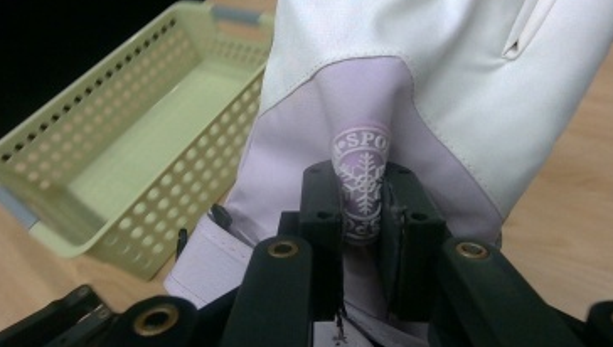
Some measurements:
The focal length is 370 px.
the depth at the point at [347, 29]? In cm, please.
9.3 centimetres

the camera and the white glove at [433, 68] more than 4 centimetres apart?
yes

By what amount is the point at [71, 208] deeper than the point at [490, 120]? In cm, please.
30.6 centimetres

